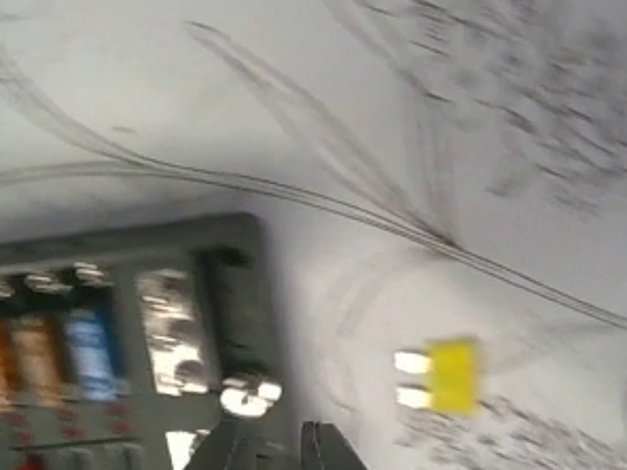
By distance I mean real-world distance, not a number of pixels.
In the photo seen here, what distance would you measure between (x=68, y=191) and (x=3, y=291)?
0.110 ft

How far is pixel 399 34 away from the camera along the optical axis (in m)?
0.20

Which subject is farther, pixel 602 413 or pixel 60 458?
pixel 602 413

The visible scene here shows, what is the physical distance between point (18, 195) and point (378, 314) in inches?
3.77

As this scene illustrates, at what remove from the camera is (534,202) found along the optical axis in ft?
0.68

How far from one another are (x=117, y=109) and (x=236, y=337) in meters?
0.06

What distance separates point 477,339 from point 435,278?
0.066 ft

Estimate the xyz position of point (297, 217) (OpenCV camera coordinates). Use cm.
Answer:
(-0.4, -0.4, 20.9)

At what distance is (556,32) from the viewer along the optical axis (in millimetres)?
199

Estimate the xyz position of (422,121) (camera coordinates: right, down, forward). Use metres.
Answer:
(0.026, -0.026, 0.203)

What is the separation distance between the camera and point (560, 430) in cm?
22.0

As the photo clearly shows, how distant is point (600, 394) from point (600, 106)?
7.4 cm

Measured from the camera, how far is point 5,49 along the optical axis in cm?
20.2

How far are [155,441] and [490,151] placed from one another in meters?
0.11

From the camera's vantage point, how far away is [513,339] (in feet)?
0.70

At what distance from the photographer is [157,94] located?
204 mm

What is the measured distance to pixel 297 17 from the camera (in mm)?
199

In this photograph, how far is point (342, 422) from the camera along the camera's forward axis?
22.1 centimetres

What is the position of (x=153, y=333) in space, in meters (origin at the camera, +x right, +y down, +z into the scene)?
(-0.037, 0.023, 0.191)
